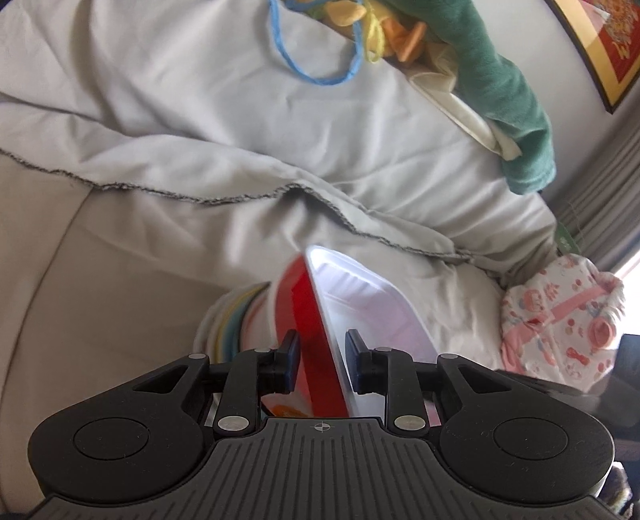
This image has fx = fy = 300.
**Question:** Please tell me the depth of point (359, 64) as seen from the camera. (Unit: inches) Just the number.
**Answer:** 15.4

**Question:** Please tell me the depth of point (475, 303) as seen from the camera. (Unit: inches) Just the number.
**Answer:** 23.7

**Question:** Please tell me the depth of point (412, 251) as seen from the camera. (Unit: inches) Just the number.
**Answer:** 22.9

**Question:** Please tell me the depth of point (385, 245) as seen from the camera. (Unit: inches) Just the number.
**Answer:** 21.4

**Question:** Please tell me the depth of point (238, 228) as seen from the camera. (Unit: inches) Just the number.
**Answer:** 14.9

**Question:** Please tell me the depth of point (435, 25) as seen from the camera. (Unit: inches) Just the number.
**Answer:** 13.5

